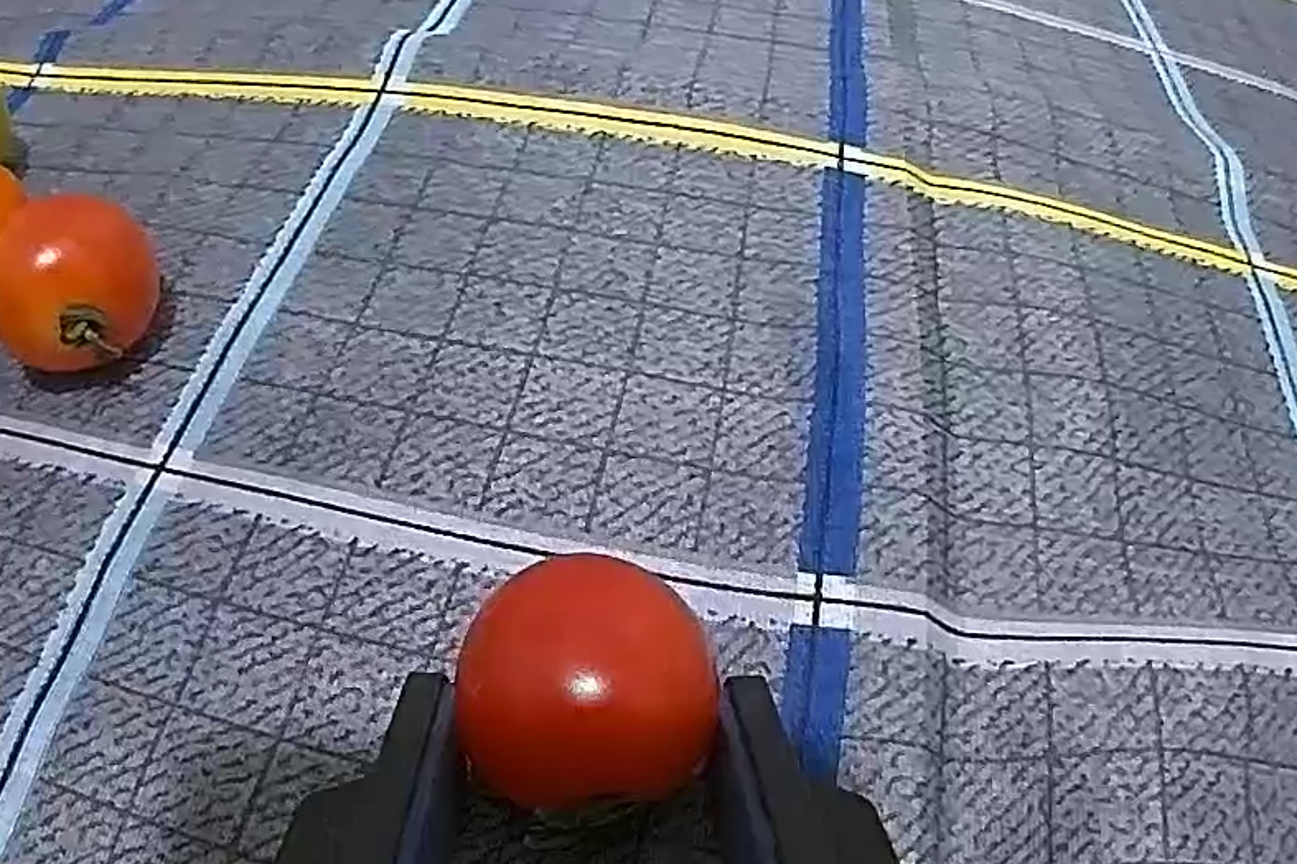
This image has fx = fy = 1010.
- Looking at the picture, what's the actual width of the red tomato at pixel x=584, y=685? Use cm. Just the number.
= 2.8
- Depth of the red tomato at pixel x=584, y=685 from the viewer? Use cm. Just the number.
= 10.3
